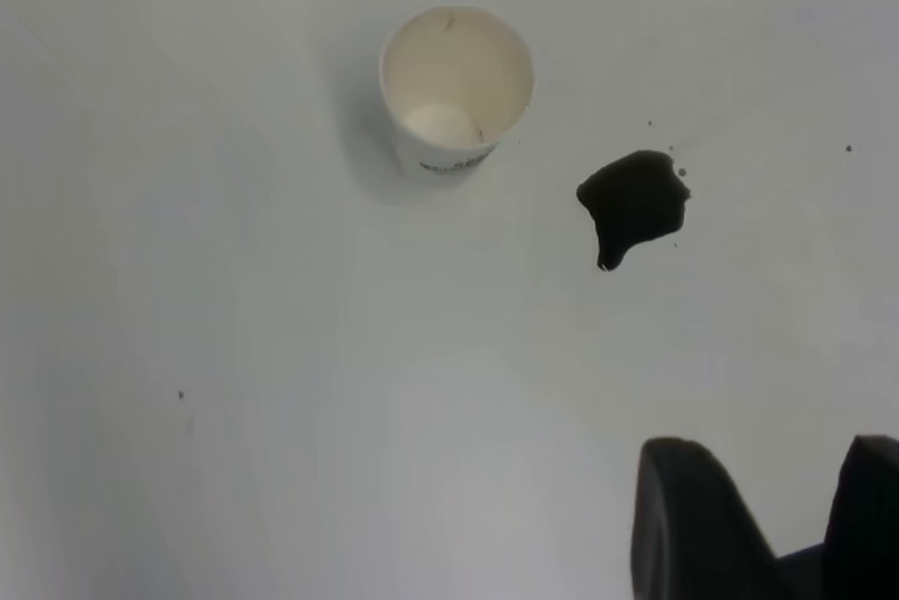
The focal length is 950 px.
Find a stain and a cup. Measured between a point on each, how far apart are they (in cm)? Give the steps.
Stain: at (634, 204), depth ≈ 65.2 cm
Cup: at (455, 84), depth ≈ 63.0 cm
Gap in the image plane ≈ 14.5 cm
Depth gap = 65.2 − 63.0 = 2.2 cm
Total distance = √(gap in the image plane² + depth gap²) = √(14.5² + 2.2²) = 14.7 cm
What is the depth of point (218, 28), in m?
0.65
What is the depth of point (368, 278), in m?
0.63
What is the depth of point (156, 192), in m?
0.62
